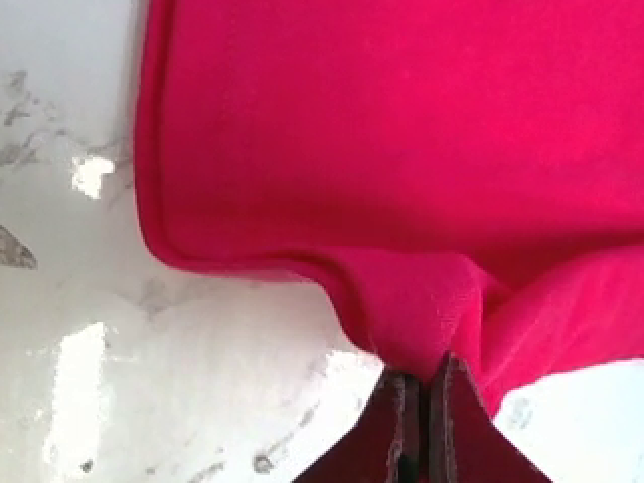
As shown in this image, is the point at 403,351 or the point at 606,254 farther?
the point at 606,254

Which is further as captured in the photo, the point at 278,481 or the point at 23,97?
the point at 278,481

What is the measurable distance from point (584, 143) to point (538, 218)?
0.096ft

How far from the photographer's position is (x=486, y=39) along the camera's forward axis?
0.214 metres

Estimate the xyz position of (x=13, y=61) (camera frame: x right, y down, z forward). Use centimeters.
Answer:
(-5.6, -3.3, 15.4)

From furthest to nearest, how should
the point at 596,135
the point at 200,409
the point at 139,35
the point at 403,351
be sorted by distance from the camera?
1. the point at 596,135
2. the point at 200,409
3. the point at 139,35
4. the point at 403,351

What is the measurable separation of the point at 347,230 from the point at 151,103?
58 millimetres

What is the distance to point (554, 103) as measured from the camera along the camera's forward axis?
233 mm

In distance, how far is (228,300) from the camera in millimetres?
188

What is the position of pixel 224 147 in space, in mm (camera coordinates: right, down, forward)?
(-21, -20, 180)

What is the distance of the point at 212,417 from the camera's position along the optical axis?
0.630 ft

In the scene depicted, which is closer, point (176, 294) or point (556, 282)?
point (176, 294)

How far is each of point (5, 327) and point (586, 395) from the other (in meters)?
0.194

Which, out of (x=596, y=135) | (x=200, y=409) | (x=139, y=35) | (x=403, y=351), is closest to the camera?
(x=403, y=351)

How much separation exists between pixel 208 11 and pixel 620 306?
173mm

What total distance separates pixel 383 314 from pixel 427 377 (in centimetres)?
2.4

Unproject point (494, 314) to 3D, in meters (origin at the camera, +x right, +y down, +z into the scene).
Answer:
(0.049, 0.021, 0.222)

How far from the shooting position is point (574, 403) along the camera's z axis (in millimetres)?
269

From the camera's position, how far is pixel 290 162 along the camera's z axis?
7.46 inches

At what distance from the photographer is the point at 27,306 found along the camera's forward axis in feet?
0.539

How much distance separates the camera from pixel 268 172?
0.187 meters

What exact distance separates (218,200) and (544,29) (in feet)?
0.360

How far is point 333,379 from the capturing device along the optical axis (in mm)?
209
